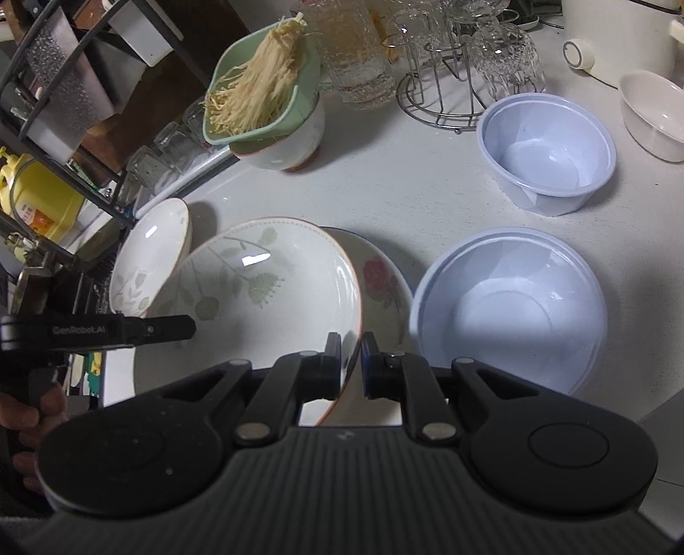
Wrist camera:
- I want to know how far the surface at x=431, y=170 is from the camera.
- Around 0.282 m
- Give me the direct distance from the surface at x=272, y=335 to the surface at x=120, y=203.
- Around 0.470 m
- closest to cam between the surface at x=165, y=128 and the surface at x=588, y=325?
- The surface at x=588, y=325
- depth of the surface at x=272, y=335
- Around 0.202 m
- In this image, which is closer: the surface at x=283, y=375 or the surface at x=216, y=124?
- The surface at x=283, y=375
- What distance is the surface at x=120, y=203 from the camera at?
- Around 0.461 m
- How far would I have to move to get from the surface at x=431, y=170 to the surface at x=283, y=375 in a straight line?
- Around 0.253 m
